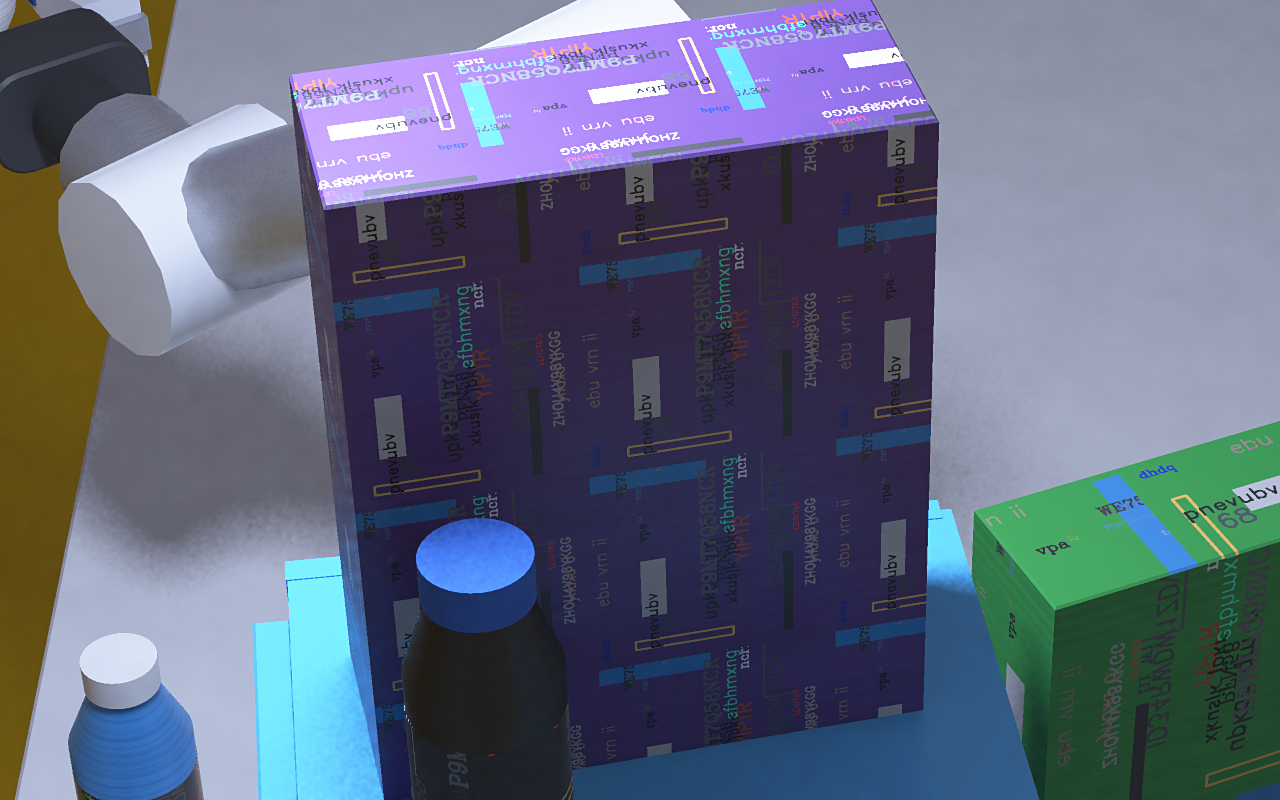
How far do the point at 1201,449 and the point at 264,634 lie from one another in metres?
0.32

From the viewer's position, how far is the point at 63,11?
1.52 metres

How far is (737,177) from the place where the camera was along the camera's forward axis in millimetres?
860

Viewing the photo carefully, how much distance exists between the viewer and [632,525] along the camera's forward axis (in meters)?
0.92

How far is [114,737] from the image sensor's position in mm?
1316

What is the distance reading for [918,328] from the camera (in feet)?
2.96

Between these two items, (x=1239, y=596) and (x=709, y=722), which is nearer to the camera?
(x=709, y=722)

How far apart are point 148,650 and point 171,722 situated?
31 millimetres

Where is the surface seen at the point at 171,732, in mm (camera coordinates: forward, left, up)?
(1326, 183, -130)

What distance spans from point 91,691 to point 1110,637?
42.7cm

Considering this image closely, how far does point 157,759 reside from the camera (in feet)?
4.33

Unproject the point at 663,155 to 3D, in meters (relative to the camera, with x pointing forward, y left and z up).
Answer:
(0.853, -0.006, 0.062)

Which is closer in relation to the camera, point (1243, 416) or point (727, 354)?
point (727, 354)

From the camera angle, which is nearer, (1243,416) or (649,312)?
(649,312)

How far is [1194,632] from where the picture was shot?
110.4 cm

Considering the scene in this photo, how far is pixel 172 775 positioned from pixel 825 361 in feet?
1.68

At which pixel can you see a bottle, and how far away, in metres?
(484, 672), 0.859 metres

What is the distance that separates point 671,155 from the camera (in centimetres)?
85.3
